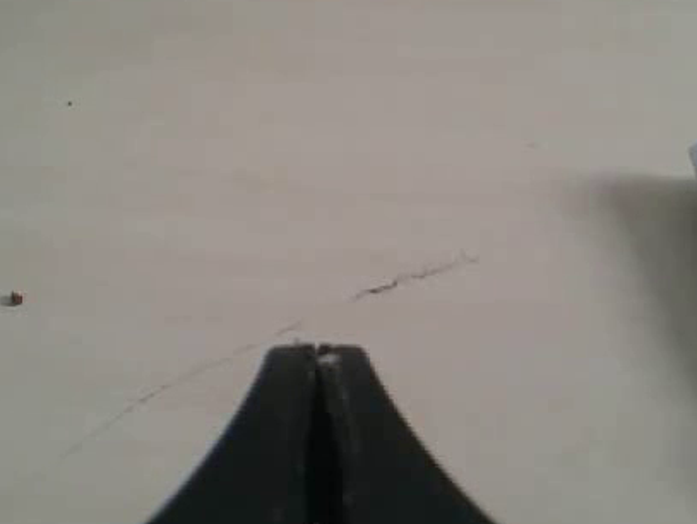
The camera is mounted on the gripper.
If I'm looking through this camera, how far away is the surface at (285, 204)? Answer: Around 16.8 inches
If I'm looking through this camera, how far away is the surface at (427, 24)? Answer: Around 23.3 inches
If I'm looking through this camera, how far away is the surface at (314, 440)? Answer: Around 3.9 inches
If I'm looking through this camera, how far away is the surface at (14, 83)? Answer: Around 20.2 inches
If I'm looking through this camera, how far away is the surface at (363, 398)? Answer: Around 4.0 inches
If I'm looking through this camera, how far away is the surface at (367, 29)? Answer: Around 22.9 inches
